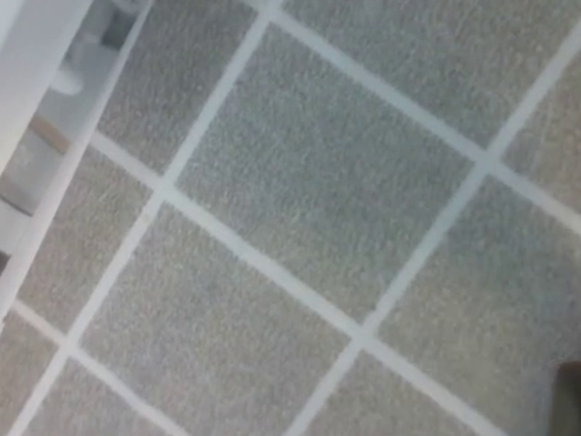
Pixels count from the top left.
Input: The surface at column 187, row 431 or the surface at column 493, row 29, farther from camera?
Output: The surface at column 187, row 431
Input: Is the surface at column 401, row 149 less than 35 centimetres away from where the picture was taken? (yes/no)
Output: Yes
Input: How much is the distance from the surface at column 493, row 29 to the surface at column 187, row 431? (Unit: centimeters)
Output: 9.6 centimetres
Input: camera to the surface at column 290, row 213 distance pls
(Unit: centimeters)
Output: 15.7 centimetres
Input: Where along the depth axis is the surface at column 156, row 374, counting from the camera? (Unit: centimeters)
Output: 16.9 centimetres
